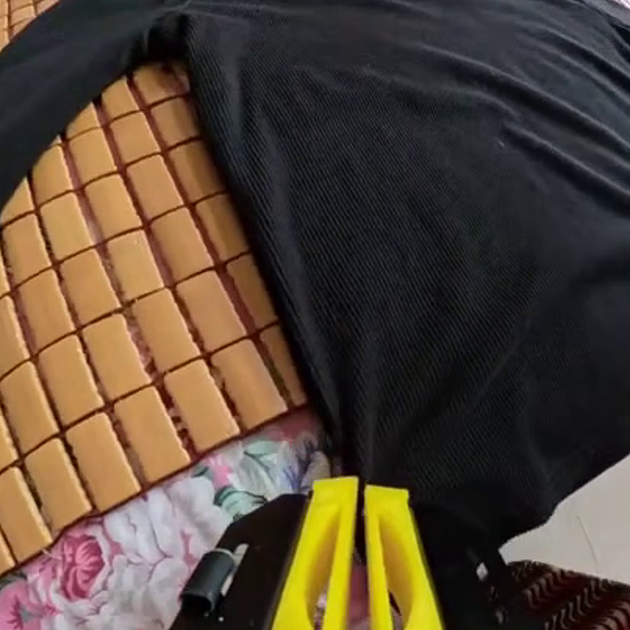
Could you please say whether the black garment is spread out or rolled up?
Spread out
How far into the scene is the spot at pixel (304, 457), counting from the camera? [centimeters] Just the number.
23.1
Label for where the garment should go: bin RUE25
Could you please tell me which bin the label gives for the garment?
The label says the garment should go to bin RUE25.
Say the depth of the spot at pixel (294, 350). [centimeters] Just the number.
25.2
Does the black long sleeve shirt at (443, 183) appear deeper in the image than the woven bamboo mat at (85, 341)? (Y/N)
Y
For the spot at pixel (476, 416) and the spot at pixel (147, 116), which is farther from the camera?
spot at pixel (147, 116)
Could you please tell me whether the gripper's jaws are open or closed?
Nearly closed
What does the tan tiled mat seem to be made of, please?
Bamboo or wood pieces
